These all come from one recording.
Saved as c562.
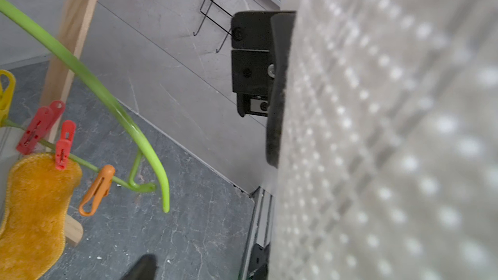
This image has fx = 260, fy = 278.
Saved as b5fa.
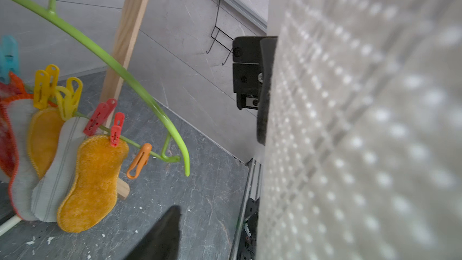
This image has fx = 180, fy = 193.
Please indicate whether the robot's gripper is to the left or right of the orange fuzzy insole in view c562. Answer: Right
